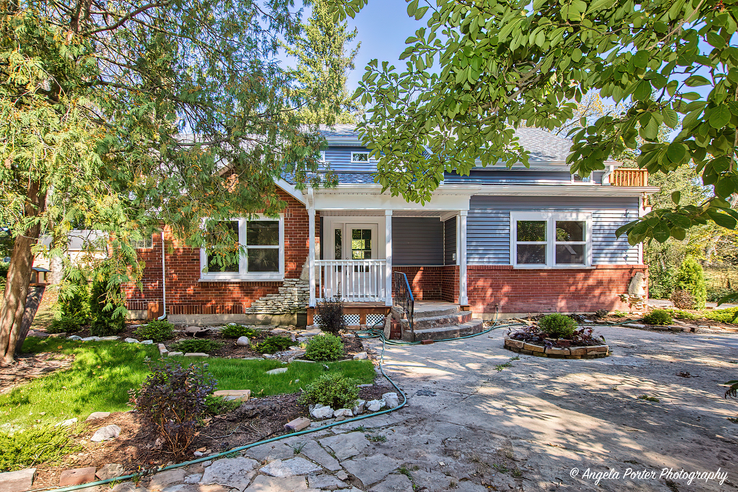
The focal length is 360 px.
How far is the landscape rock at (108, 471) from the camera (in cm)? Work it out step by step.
Opposite edges: (95, 474), (123, 468)
Real size: about 21.4 cm
Size in the image = sqrt((123 - 95)^2 + (474 - 468)^2) = 29 px
Distance = focal length * real size / size in the image = 360 * 21.4 / 29 = 265.7 cm
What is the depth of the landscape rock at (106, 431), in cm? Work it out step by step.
Opposite edges: (90, 438), (121, 429)
Real size: about 28.2 cm
Size in the image = sqrt((121 - 90)^2 + (438 - 429)^2) = 32 px
Distance = focal length * real size / size in the image = 360 * 28.2 / 32 = 317.2 cm
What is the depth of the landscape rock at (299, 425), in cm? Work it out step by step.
Opposite edges: (286, 430), (309, 419)
Real size: about 23.9 cm
Size in the image = sqrt((309 - 286)^2 + (430 - 419)^2) = 25 px
Distance = focal length * real size / size in the image = 360 * 23.9 / 25 = 344.2 cm
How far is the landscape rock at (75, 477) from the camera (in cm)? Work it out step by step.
Opposite edges: (60, 479), (95, 474)
Real size: about 25.3 cm
Size in the image = sqrt((95 - 60)^2 + (479 - 474)^2) = 35 px
Distance = focal length * real size / size in the image = 360 * 25.3 / 35 = 260.2 cm
